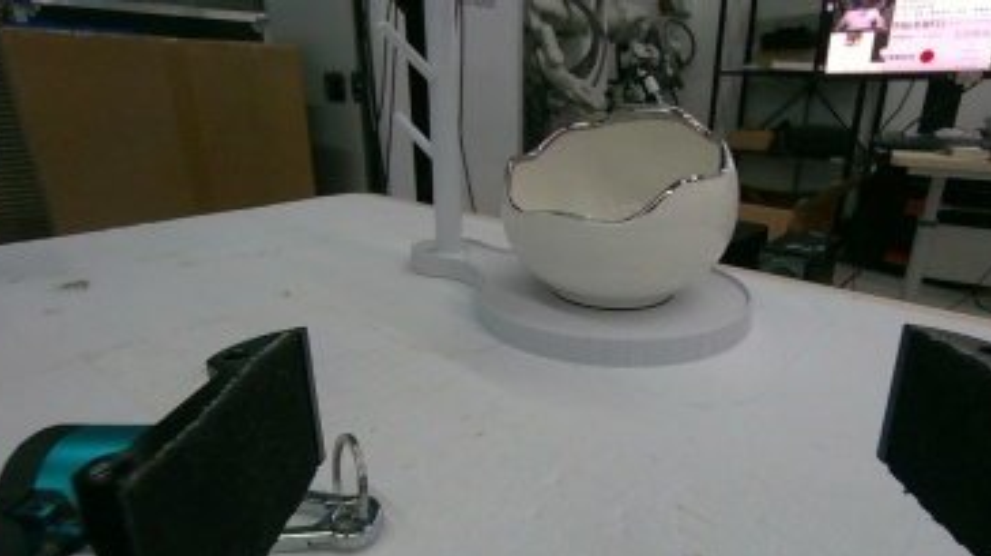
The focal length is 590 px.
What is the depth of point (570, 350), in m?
0.300
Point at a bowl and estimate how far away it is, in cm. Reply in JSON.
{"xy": [657, 173], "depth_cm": 35.9}
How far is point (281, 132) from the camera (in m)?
2.035
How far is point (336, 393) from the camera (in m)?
0.270
